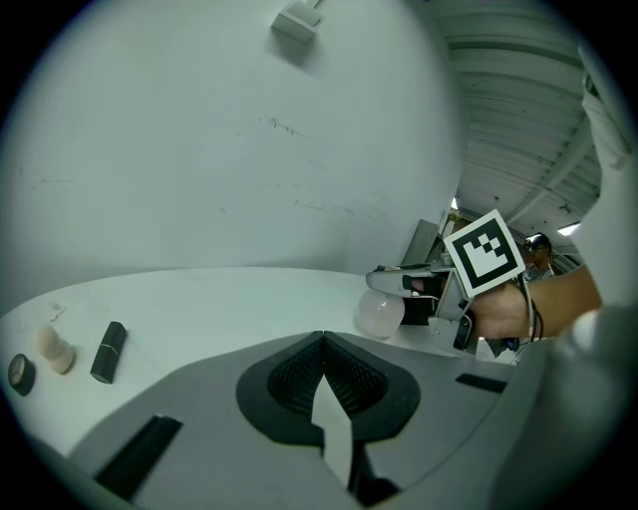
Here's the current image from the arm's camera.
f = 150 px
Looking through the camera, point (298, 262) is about 42.0 cm away.
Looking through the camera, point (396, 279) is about 19.1 cm away.
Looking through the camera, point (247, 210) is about 28.1 cm away.
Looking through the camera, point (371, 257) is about 63.4 cm away.
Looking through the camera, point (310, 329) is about 24.0 cm away.
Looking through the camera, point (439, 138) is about 55.1 cm away.
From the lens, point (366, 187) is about 43.4 cm away.
